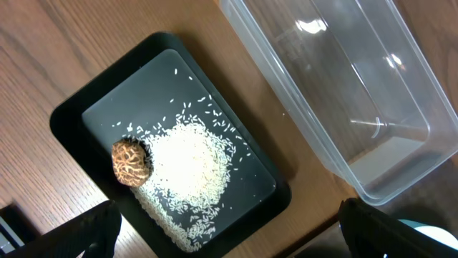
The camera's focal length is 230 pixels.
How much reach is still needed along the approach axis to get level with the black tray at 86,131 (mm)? ~209 mm.
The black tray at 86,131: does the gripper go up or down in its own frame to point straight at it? Down.
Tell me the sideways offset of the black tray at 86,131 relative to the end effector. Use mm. Left: 195 mm.
